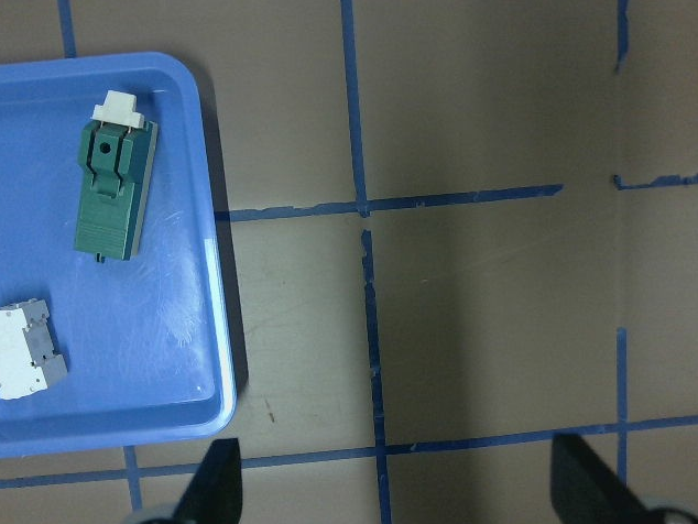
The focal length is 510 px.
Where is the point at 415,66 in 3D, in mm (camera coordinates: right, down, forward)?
(58, -172, 449)

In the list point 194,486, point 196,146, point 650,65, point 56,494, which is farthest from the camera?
point 56,494

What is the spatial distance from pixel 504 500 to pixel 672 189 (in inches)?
13.41

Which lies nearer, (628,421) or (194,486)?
(194,486)

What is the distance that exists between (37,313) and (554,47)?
51.2 centimetres

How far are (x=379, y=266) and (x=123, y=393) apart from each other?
26.7 cm

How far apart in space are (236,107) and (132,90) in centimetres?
8.7

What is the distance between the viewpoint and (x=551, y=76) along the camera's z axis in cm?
45.4

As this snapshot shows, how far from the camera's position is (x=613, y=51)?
17.84 inches

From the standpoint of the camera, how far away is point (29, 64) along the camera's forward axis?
16.26 inches

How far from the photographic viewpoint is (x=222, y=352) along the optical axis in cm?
44.9

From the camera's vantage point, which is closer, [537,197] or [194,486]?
[194,486]

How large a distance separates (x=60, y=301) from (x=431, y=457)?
1.241 feet

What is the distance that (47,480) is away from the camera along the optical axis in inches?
19.25

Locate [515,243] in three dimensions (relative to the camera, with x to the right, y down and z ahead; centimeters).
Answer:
(15.5, -1.7, 47.4)

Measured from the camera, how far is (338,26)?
0.442m

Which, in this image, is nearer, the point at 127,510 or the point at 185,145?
the point at 185,145

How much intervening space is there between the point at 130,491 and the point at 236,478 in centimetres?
42.9

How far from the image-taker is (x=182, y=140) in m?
0.447

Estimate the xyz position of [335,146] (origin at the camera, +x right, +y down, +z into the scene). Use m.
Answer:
(-0.012, -0.103, 0.456)

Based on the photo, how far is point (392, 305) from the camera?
47.8 centimetres

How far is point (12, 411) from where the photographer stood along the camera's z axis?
0.477 meters

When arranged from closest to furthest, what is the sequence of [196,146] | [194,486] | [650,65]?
[194,486], [196,146], [650,65]
